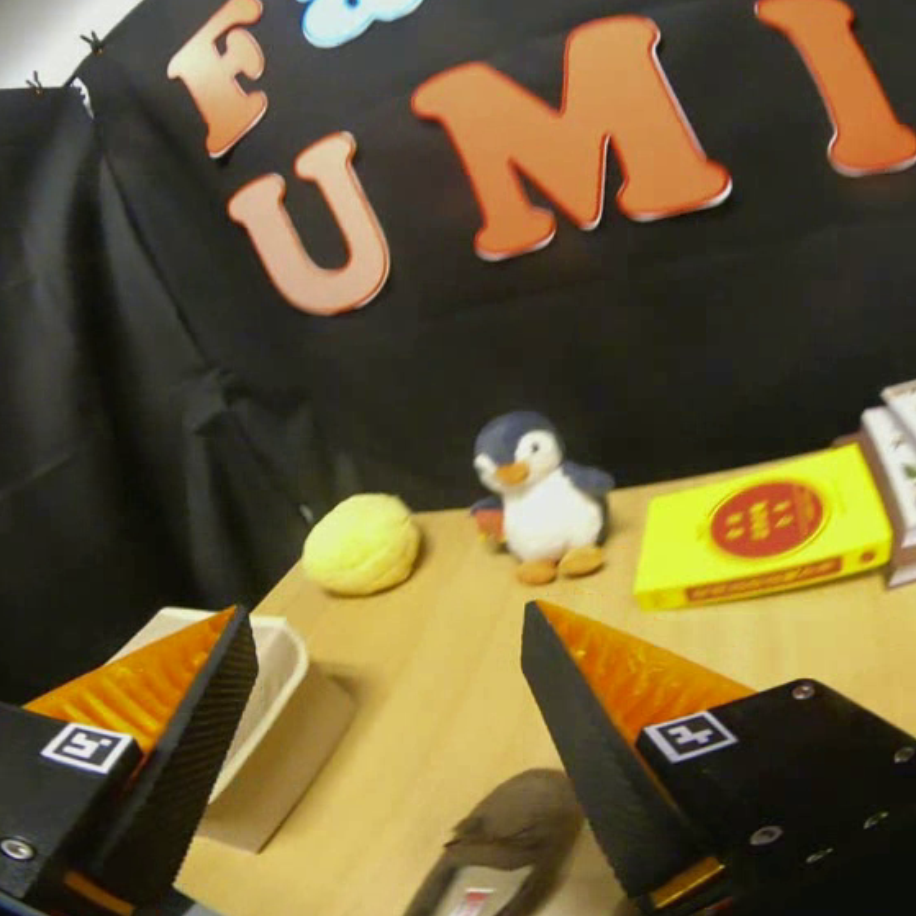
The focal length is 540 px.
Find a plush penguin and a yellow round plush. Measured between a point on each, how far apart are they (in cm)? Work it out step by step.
Plush penguin: at (551, 489), depth ≈ 61.4 cm
Yellow round plush: at (361, 541), depth ≈ 70.5 cm
Offset in the image plane ≈ 25.2 cm
Depth offset = 70.5 - 61.4 = 9.1 cm
Straight-line distance = √(offset in the image plane² + depth offset²) = √(25.2² + 9.1²) = 26.8 cm
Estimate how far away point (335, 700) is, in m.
0.460
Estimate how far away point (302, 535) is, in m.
1.254
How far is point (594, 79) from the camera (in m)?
0.552
